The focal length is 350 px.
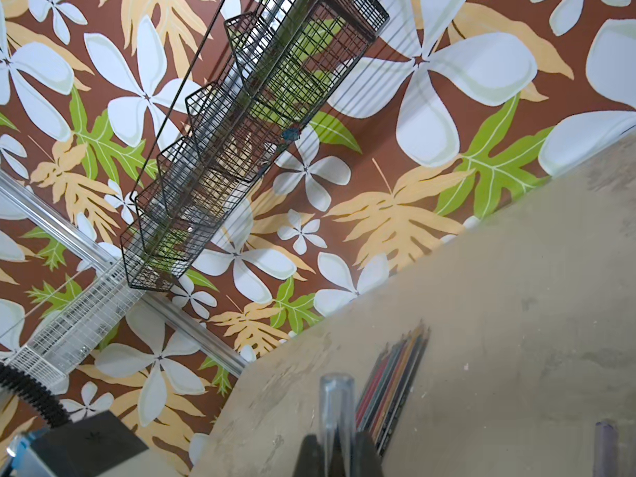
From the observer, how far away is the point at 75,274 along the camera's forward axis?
0.867 metres

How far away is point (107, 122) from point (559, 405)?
76.7 cm

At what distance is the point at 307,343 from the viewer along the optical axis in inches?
28.19

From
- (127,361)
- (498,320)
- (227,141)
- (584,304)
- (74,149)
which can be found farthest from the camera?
(127,361)

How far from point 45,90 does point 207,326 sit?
592mm

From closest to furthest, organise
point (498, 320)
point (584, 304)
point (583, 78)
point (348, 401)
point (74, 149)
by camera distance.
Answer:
point (348, 401) → point (584, 304) → point (498, 320) → point (583, 78) → point (74, 149)

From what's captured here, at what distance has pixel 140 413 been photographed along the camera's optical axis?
812mm

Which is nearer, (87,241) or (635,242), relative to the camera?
(635,242)

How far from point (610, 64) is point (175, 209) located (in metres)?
0.706

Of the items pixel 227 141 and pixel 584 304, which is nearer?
pixel 584 304

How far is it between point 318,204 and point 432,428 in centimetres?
39.2

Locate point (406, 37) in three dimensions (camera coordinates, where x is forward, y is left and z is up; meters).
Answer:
(0.447, -0.112, 0.234)

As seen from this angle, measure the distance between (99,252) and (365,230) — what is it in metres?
0.692

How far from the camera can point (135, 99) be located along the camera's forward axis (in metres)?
0.619

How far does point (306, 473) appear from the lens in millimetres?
76

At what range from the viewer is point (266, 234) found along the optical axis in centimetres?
70.6

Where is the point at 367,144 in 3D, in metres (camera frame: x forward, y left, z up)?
(0.540, -0.077, 0.132)

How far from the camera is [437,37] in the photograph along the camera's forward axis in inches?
17.21

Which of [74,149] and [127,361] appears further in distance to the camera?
[127,361]

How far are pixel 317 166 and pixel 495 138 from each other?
10.54 inches

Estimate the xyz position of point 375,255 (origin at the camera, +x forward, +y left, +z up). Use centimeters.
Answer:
(65.2, -11.0, -3.1)

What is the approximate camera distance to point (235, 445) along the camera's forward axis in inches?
26.48

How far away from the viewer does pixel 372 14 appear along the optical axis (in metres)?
0.427
